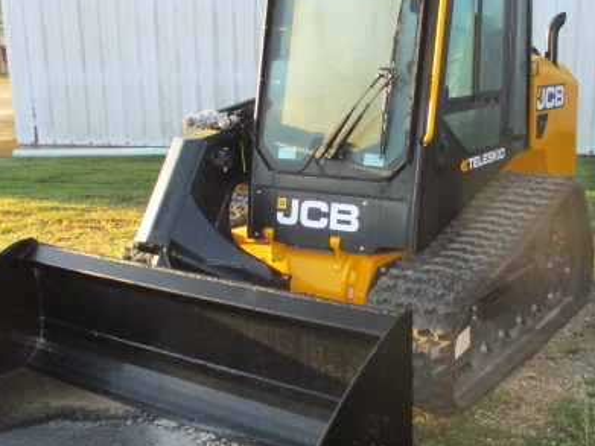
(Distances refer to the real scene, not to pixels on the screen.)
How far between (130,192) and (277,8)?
545 centimetres

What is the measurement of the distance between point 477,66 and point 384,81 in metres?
0.65

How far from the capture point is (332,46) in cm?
420

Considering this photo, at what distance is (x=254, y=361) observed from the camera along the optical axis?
12.0 feet

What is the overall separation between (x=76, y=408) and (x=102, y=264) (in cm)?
68

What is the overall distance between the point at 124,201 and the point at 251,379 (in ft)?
18.7

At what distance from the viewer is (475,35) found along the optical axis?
4.27 m

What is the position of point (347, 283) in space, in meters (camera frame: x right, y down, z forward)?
(0.25, 0.30, 4.06)

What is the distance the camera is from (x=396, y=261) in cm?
408

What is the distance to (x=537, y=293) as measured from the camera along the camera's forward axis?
15.9ft

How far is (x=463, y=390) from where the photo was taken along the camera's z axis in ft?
12.4

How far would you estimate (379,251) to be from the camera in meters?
4.10

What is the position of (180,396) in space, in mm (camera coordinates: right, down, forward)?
(-540, 802, 3770)

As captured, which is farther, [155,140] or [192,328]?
[155,140]

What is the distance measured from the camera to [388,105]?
3970mm

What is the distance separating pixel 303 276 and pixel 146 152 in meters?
8.23

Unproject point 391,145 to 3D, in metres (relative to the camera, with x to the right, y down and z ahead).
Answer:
(0.47, -0.38, 4.02)

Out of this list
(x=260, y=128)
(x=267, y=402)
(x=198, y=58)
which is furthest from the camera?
(x=198, y=58)

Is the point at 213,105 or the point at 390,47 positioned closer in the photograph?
the point at 390,47

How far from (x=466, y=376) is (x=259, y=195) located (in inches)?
56.7

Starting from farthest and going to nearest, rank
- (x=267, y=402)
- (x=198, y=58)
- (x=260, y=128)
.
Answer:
(x=198, y=58)
(x=260, y=128)
(x=267, y=402)

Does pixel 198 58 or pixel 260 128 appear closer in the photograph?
pixel 260 128

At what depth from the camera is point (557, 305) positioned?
203 inches
